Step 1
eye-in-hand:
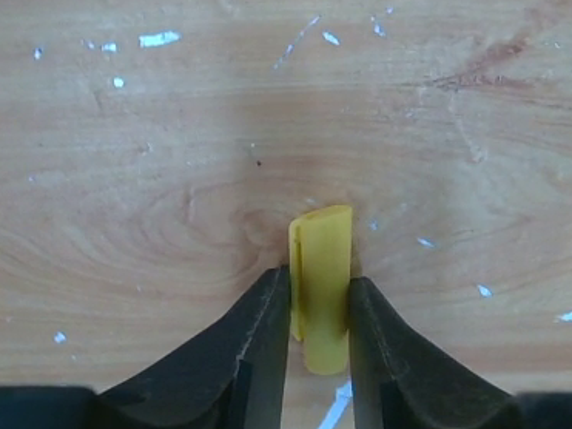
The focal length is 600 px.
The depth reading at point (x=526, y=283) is 15 cm.
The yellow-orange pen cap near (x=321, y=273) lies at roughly 15 cm from the camera.
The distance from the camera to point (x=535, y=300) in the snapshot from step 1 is 15 cm.
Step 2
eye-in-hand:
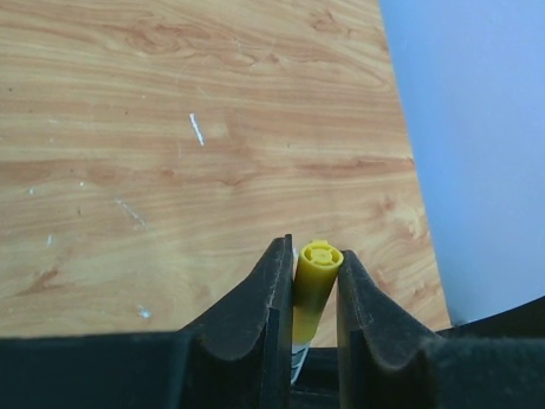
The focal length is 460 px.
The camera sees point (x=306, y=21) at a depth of 51 cm.
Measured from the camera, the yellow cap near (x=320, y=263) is 13 cm away.
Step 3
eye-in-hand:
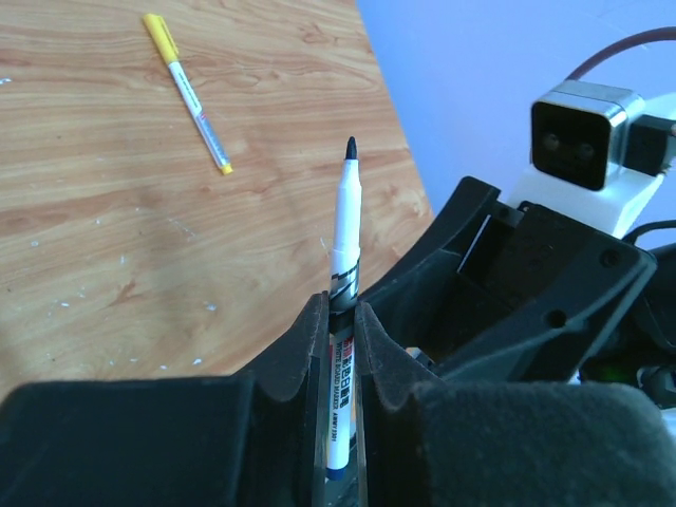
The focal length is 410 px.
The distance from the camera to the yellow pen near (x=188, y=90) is 35 cm.
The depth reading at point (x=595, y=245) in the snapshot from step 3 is 17 cm.
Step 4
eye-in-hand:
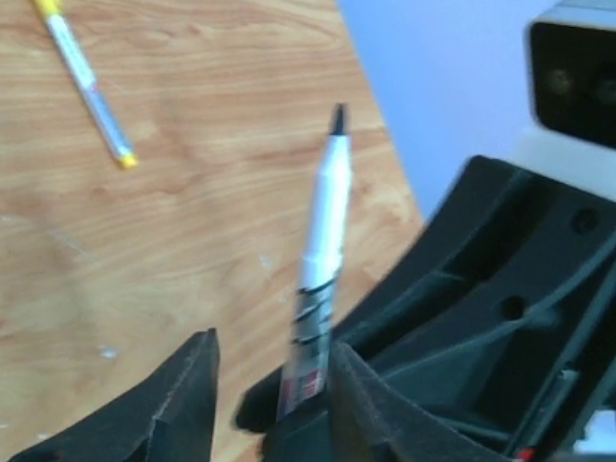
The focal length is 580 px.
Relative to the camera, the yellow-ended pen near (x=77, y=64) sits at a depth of 36 cm.
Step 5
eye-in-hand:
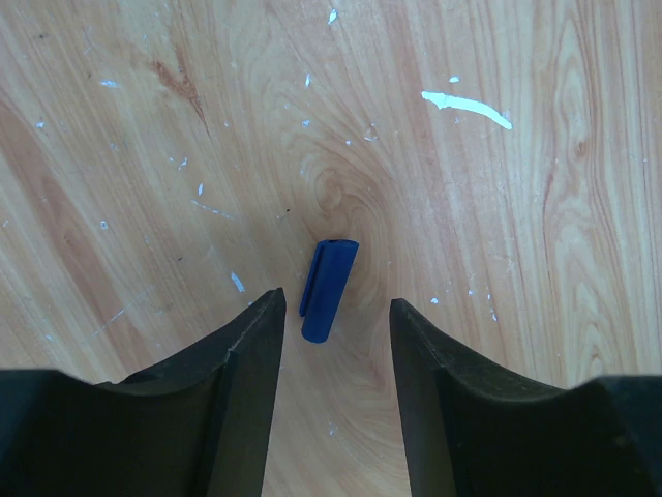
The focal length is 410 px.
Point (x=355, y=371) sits 17 cm from the camera.
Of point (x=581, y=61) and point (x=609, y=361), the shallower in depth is point (x=581, y=61).
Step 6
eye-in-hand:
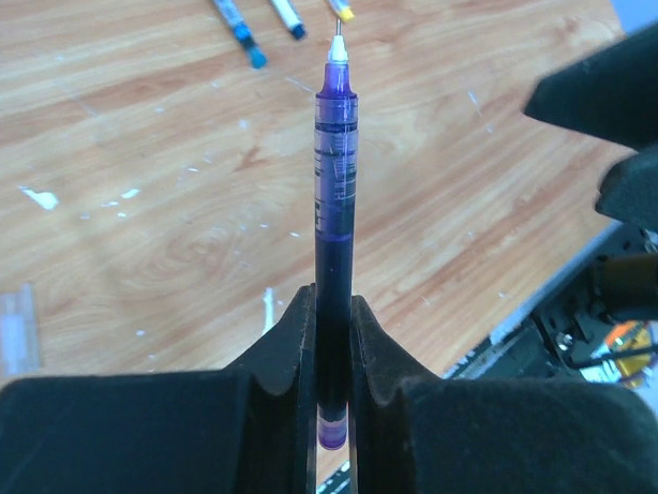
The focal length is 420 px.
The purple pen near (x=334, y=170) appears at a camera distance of 9 cm.
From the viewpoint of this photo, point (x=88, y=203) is 23 cm away.
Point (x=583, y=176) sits 42 cm from the camera.
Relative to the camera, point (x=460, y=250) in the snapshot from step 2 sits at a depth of 67 cm.
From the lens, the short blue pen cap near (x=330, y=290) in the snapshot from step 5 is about 15 cm away.
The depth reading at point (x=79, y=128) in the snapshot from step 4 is 35 cm.
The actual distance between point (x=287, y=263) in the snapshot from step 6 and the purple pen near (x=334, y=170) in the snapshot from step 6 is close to 18 cm.
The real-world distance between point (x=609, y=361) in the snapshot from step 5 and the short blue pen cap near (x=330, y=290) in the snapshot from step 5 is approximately 13 cm.
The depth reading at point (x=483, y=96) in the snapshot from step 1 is 14 cm.
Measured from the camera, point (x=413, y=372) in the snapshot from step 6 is 8 cm away.
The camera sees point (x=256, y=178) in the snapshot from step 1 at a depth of 14 cm.
